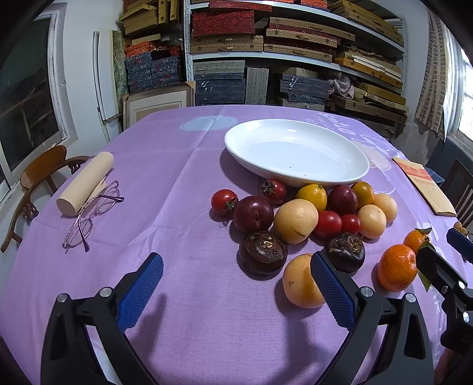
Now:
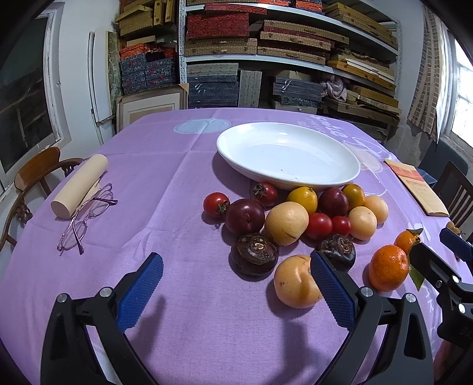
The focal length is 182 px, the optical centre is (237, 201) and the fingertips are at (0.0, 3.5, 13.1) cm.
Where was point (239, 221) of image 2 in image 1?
[247, 219]
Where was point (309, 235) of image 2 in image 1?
[318, 233]
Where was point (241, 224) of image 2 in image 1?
[249, 222]
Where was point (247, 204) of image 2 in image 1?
[256, 202]
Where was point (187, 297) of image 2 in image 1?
[192, 296]
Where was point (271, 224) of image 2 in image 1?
[280, 222]
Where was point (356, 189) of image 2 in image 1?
[366, 187]
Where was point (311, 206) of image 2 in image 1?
[320, 204]
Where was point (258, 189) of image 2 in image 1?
[267, 186]
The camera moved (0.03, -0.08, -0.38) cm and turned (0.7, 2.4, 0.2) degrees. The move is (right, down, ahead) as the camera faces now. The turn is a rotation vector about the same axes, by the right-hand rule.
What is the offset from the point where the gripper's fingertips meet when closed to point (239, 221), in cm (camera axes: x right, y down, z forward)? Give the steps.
Match in image 1: (247, 219)
Lens distortion: small
Corrected for the turn = (247, 219) rotated by (-0.7, -2.4, -0.2) degrees = (239, 221)
Disparity in x = 239 - 239 = 0 px, too small to triangulate
Estimated depth ~ 17.0 cm
Right of the camera = (x - centre x) * depth / focal length = (239 - 237) * 17.0 / 182 = 0.2 cm
Down from the camera = (y - centre y) * depth / focal length = (221 - 201) * 17.0 / 182 = 1.9 cm
Offset = (right, down, depth) - fingertips = (0.2, 1.9, 17.0) - (0.0, 3.5, 13.1) = (0.2, -1.6, 3.9) cm
Would the fingertips close on that exact spot? no
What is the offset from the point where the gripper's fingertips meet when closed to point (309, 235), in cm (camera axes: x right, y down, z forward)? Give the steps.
Match in image 1: (318, 233)
Lens distortion: small
Corrected for the turn = (318, 233) rotated by (-0.7, -2.4, -0.2) degrees = (309, 234)
Disparity in y = 234 - 235 = -1 px, too small to triangulate
Estimated depth ~ 17.9 cm
Right of the camera ~ 7.5 cm
Down from the camera ~ 3.5 cm
Offset = (right, down, depth) - fingertips = (7.5, 3.5, 17.9) - (0.0, 3.5, 13.1) = (7.5, 0.0, 4.8) cm
Would the fingertips close on that exact spot? no
